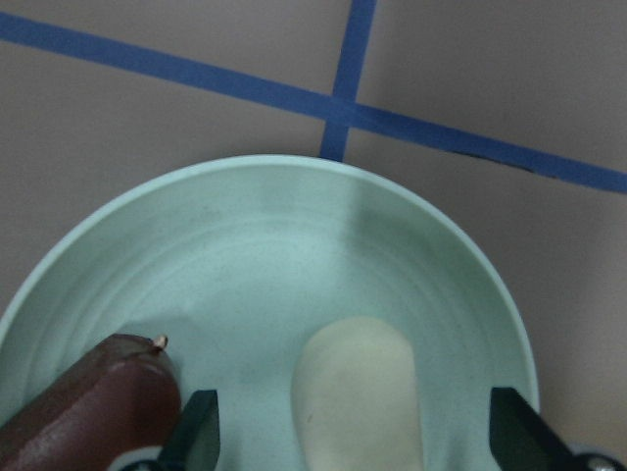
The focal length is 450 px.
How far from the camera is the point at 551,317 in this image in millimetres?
199

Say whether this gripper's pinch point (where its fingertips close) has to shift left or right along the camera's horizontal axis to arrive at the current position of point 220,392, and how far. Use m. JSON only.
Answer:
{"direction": "left", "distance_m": 0.050}

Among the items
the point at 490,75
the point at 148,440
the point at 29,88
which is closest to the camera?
the point at 148,440

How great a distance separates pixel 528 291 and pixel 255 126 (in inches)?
5.33

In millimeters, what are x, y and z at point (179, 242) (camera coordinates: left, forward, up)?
(51, 168, -3)

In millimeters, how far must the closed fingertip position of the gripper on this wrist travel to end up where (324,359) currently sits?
18

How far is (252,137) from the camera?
0.579 ft

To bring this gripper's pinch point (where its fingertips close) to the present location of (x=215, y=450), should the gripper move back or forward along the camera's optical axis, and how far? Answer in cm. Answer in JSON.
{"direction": "back", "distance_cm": 1.8}

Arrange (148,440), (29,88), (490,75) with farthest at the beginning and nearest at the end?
(490,75)
(29,88)
(148,440)

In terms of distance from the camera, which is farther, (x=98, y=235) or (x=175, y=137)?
(x=175, y=137)

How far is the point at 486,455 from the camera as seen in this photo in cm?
18.0

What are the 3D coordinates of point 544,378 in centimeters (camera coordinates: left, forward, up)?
(-10.0, 20.0, -6.3)

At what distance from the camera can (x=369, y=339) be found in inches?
6.26

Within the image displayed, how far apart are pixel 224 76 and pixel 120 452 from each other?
0.442 ft

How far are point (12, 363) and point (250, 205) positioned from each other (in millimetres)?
96

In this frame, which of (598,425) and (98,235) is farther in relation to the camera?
(598,425)

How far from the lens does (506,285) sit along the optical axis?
19.5 cm

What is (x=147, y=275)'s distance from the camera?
0.551 feet

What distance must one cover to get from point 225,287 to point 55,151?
0.080 metres

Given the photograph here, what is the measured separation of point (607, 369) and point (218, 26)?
22.2 centimetres

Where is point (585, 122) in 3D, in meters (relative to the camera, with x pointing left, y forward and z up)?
(-0.116, 0.196, 0.049)

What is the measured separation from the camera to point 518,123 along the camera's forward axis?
7.54 inches

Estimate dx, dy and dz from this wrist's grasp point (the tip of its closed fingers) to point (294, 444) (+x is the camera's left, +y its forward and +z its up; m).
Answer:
(0.021, 0.022, -0.026)

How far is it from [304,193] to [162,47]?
0.077 metres

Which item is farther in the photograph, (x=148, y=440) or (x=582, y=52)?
(x=582, y=52)

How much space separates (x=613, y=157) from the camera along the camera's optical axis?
19.9cm

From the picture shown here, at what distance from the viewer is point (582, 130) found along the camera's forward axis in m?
0.196
